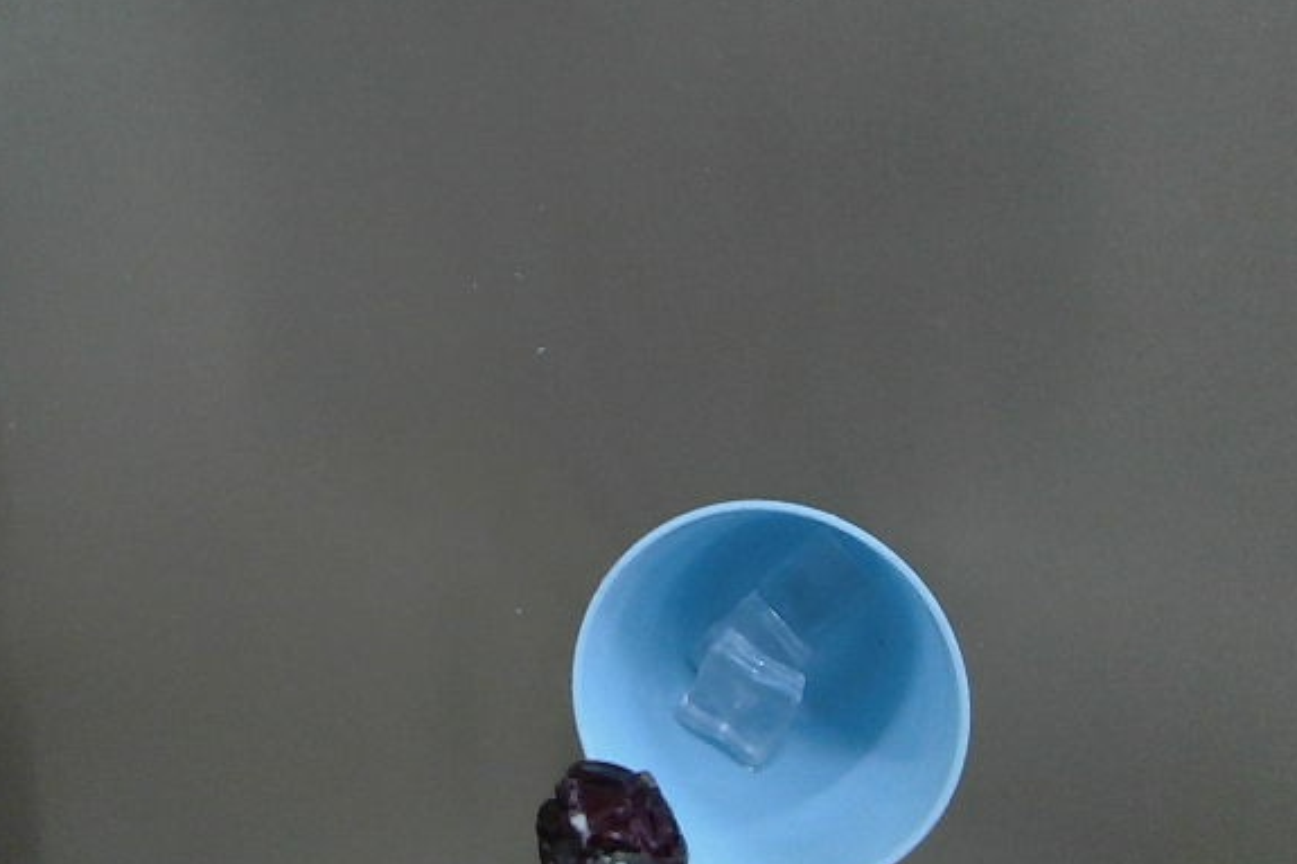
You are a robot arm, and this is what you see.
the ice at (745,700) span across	2.8 centimeters
